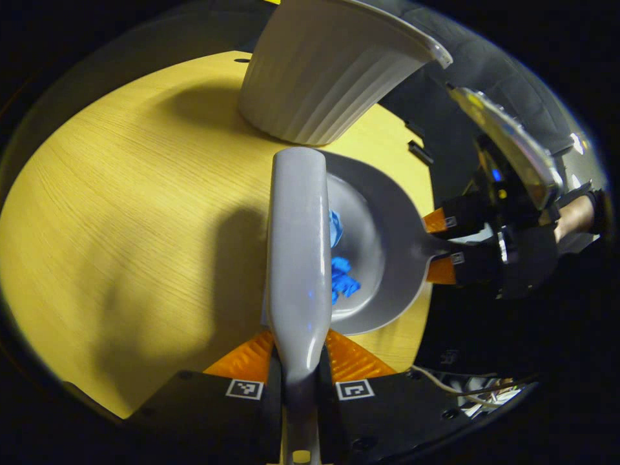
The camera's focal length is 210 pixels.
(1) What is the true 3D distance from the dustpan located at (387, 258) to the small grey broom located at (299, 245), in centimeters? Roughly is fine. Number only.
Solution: 16
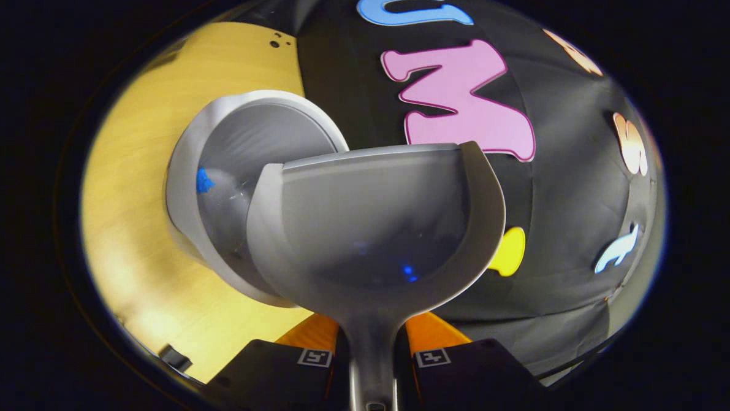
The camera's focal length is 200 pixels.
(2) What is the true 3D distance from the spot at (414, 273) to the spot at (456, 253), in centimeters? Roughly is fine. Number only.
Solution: 4
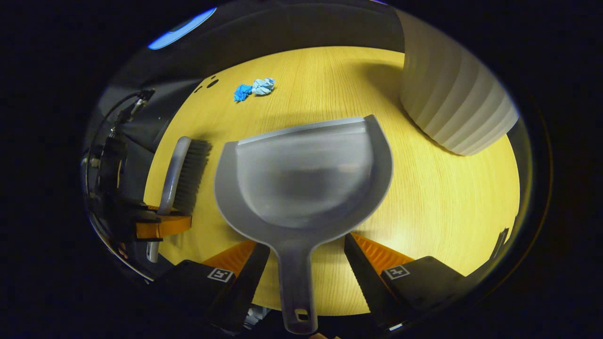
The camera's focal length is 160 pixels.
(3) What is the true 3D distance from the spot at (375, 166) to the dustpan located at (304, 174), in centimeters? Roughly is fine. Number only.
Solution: 9
